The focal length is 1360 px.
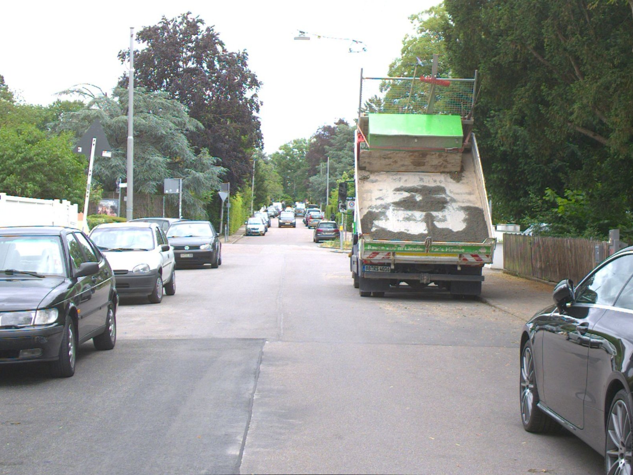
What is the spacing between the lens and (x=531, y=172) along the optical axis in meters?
33.2

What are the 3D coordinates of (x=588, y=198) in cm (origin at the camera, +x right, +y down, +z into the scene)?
(622, -88, 3103)

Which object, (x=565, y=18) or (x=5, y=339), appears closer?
(x=5, y=339)

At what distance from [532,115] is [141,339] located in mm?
17662

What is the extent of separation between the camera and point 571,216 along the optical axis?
33142 mm

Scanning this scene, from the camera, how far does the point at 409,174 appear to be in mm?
27106

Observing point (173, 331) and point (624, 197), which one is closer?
point (173, 331)

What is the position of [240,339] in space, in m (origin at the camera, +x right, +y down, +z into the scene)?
(-0.94, 1.26, 16.76)

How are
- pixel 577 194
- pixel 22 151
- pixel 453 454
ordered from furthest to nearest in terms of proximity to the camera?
pixel 22 151, pixel 577 194, pixel 453 454

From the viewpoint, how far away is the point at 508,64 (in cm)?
2849

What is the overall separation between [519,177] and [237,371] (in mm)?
20749

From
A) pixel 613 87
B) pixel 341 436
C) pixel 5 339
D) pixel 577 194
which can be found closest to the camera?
pixel 341 436

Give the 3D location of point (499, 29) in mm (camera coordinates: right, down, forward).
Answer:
(3761, -4256, 27953)

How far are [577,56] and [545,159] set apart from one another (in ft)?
27.4

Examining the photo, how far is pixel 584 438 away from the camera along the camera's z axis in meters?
9.30

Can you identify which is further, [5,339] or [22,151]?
[22,151]

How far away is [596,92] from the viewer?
22.8 meters

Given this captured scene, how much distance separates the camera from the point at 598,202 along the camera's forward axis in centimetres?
3030

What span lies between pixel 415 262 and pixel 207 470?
54.7 ft

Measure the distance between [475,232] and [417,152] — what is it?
8.11 feet

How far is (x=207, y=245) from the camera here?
39409 millimetres

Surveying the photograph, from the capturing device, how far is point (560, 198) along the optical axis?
101 ft

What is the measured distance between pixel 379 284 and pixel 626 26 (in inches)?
292
